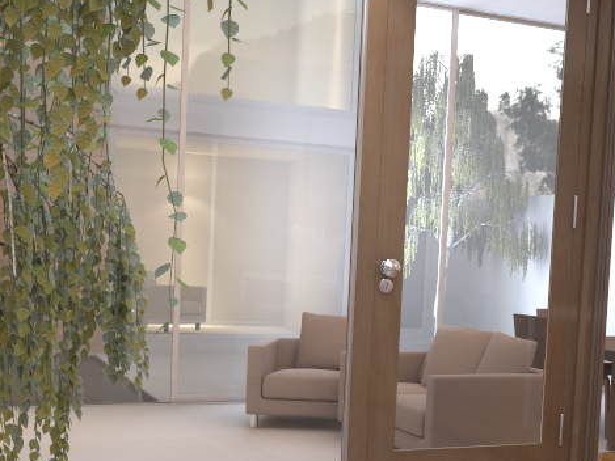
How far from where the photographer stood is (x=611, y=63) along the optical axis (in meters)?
4.89

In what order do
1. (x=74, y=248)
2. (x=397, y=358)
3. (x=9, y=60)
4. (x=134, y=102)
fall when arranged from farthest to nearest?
1. (x=397, y=358)
2. (x=134, y=102)
3. (x=74, y=248)
4. (x=9, y=60)

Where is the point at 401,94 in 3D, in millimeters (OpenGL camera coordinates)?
(380, 556, -4655)

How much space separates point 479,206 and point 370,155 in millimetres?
537

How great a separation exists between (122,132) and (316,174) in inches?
29.0

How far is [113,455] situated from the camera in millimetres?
4328

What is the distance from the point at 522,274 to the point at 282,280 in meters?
1.08

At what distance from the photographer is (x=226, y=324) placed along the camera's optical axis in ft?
14.6

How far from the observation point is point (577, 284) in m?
4.89

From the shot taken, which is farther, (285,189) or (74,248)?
(285,189)

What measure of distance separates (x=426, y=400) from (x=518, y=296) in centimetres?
62

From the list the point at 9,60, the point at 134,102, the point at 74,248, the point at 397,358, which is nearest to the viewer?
the point at 9,60

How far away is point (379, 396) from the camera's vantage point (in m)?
4.62

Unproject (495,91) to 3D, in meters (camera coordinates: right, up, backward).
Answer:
(0.79, 0.60, -4.79)

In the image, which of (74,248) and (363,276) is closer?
(74,248)

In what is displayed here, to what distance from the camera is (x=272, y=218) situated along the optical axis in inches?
177

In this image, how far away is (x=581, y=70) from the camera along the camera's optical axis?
4.90 meters

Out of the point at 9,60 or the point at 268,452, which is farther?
the point at 268,452

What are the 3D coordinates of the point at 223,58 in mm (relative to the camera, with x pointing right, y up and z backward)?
(-109, 227, -1575)

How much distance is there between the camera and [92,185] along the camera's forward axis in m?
2.48

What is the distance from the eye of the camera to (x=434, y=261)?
4.71 m

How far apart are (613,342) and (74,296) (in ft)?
9.81

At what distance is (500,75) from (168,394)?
190 centimetres
